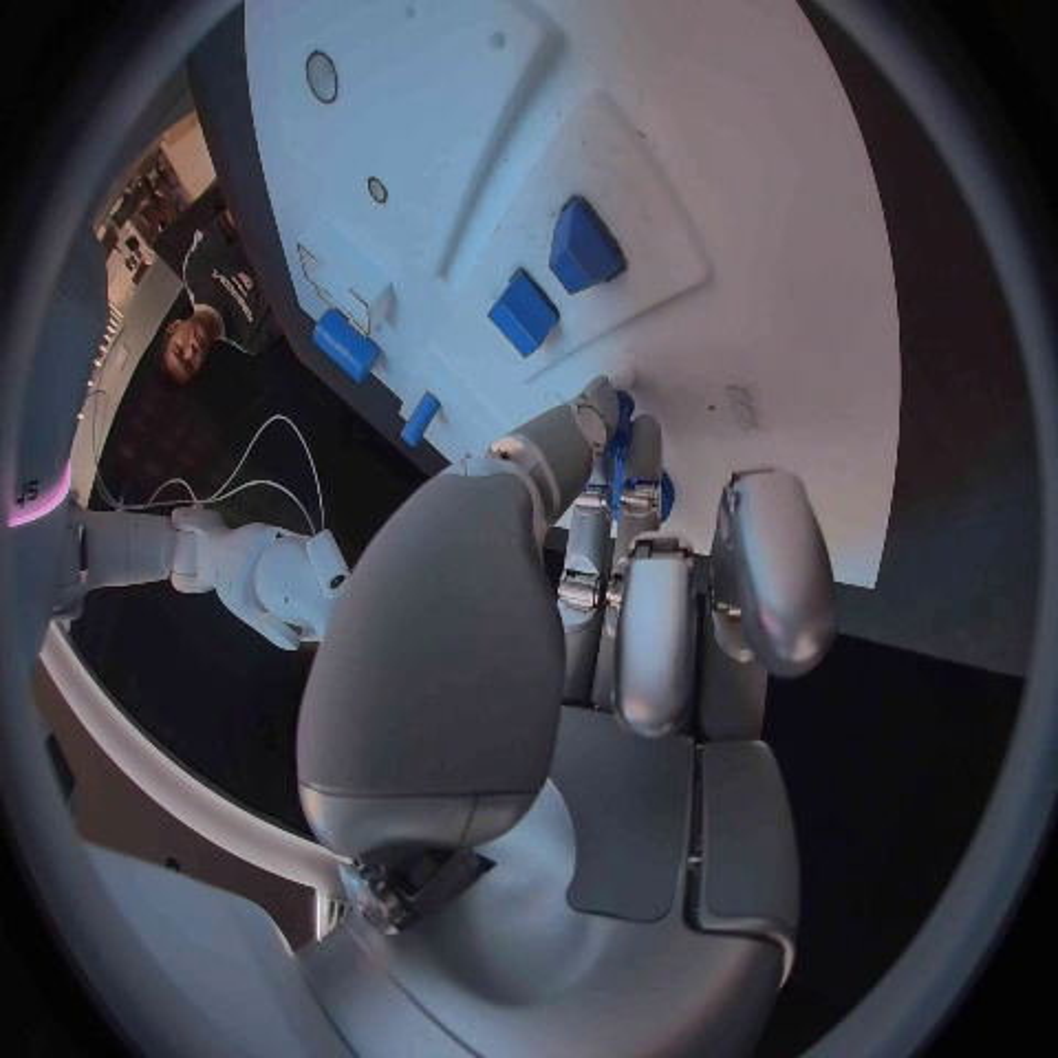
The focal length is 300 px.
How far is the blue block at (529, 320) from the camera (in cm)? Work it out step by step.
Physical size ≈ 2.0 cm
Edges: (505, 292), (546, 339)
Size in pixels = √((546 - 505)² + (339 - 292)²) = 62 px
Depth = focal length × physical size / size in pixels = 300 × 2.0 / 62 = 9.7 cm
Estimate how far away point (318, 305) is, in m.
0.220
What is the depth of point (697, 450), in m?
0.129
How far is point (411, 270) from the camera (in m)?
0.132
